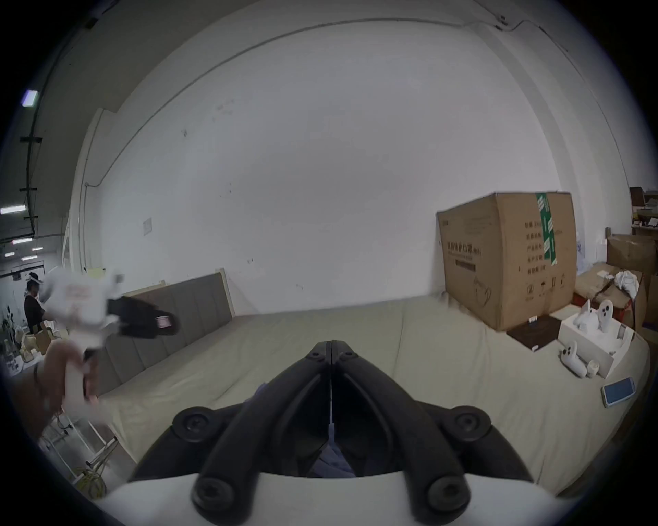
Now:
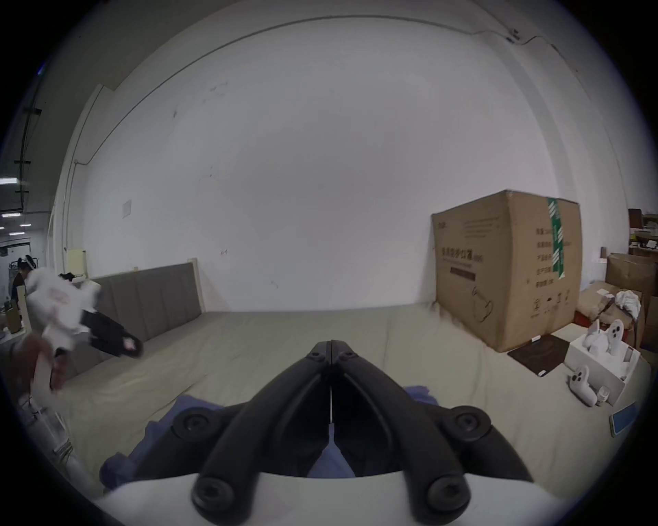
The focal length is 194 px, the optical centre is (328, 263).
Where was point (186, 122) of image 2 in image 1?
[198, 141]
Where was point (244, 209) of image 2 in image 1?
[265, 220]
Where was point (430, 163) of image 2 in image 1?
[431, 165]
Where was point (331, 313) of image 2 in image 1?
[352, 308]
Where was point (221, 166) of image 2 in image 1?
[238, 182]
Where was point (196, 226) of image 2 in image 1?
[220, 239]
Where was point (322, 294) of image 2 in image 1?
[342, 292]
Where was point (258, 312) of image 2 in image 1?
[285, 312]
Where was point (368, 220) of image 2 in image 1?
[379, 223]
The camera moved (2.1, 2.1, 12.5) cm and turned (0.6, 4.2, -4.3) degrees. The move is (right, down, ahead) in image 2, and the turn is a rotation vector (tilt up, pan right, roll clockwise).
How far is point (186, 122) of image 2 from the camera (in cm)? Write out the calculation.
Match in image 1: (198, 141)
Lens distortion: too large to triangulate
Depth ≈ 106.9 cm
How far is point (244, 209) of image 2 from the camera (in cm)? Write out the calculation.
Match in image 1: (265, 220)
Lens distortion: too large to triangulate
Depth ≈ 108.1 cm
